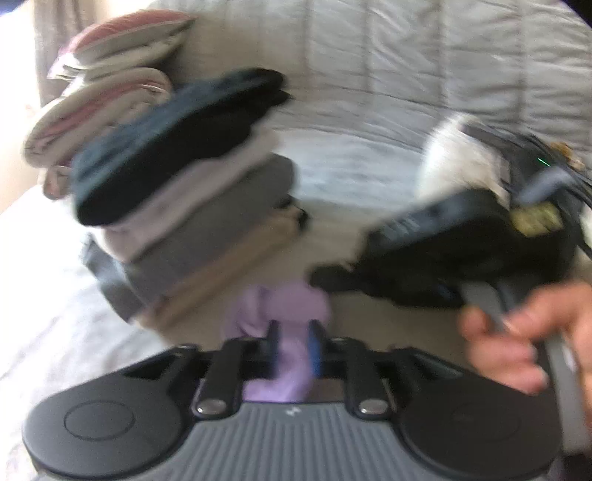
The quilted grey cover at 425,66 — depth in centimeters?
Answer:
33.8 cm
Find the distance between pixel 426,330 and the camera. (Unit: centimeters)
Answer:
18.8 cm
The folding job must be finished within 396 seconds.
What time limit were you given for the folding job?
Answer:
396 seconds
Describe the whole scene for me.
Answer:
I'm looking at a pale, soft surface with folded fabrics piled up on the left and a quilted cover behind. A lilac cloth lies just beyond my black gripper fingers. On the right, someone's hand is holding another dark device that reaches in towards the middle.
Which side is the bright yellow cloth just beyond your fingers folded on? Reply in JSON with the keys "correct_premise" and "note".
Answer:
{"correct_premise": false, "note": "The cloth just beyond my fingers is lilac, not bright yellow."}
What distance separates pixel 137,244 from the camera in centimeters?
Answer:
17.0 cm
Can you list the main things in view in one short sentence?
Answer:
I can see stacks of folded fabric, a lilac cloth, a quilted grey cover, my own gripper, and a hand holding another black device.
